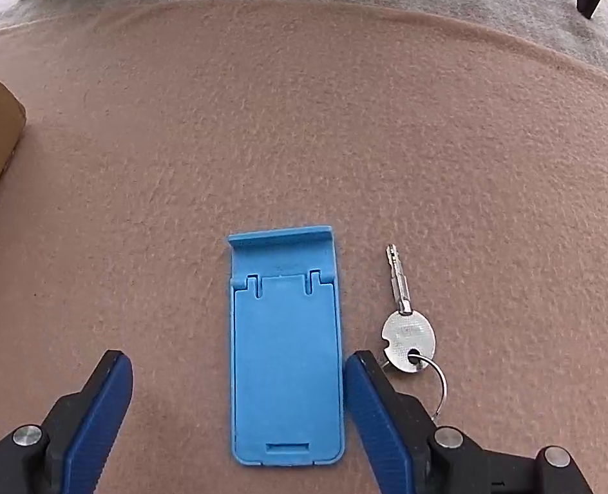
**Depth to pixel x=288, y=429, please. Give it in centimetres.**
About 11.5 cm.

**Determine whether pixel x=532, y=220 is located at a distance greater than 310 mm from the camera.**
No.

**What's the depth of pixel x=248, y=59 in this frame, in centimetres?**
About 17.2 cm.

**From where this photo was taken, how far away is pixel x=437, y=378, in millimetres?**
About 121 mm.

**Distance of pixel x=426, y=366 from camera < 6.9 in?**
Yes.

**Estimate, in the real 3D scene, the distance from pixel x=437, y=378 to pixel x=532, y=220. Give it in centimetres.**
About 7.1 cm.

